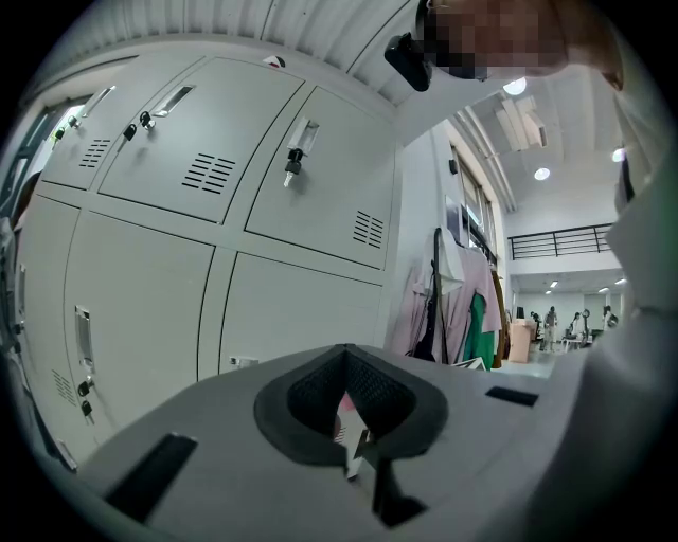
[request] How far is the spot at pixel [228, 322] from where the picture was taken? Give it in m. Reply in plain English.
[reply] In camera coordinates, the spot at pixel [228, 322] has a depth of 0.184m.
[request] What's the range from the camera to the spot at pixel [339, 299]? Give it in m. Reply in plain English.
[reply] The distance between the lens and the spot at pixel [339, 299] is 0.268m.
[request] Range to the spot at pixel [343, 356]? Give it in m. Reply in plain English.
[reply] Relative to the camera, the spot at pixel [343, 356] sits at a depth of 0.099m.
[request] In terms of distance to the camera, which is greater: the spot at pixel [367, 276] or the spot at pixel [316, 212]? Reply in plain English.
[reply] Of the spot at pixel [367, 276] and the spot at pixel [316, 212], the more distant from the viewpoint is the spot at pixel [367, 276].
